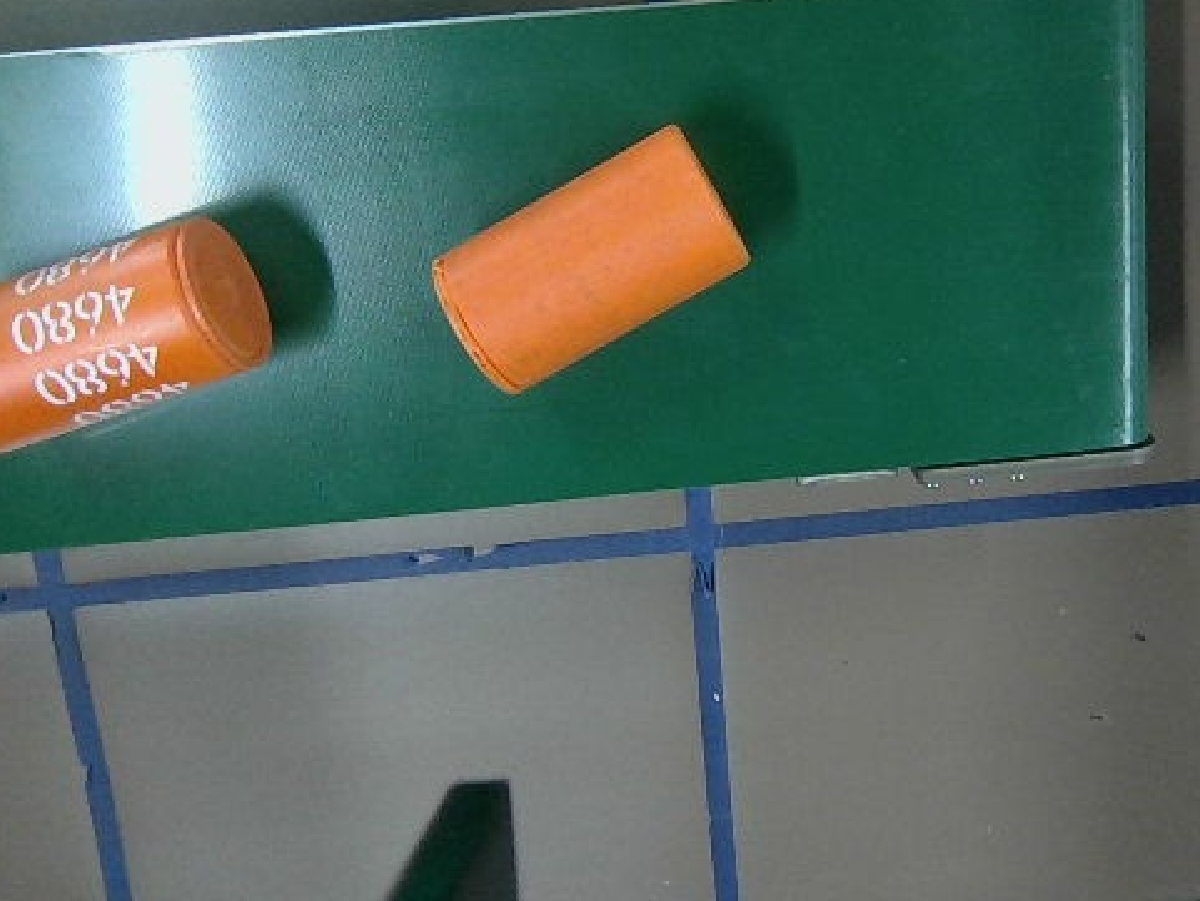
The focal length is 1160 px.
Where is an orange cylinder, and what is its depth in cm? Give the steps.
Pixel: (123, 325)
Edges: (80, 255), (129, 410)
Size in pixels = √((129 - 80)² + (410 - 255)²) = 163 px
True size ≈ 4.6 cm
Depth = focal length × true size / size in pixels = 1160 × 4.6 / 163 = 32.7 cm
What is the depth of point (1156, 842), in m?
0.501
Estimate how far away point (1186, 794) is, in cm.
49.7
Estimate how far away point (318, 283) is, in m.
0.355
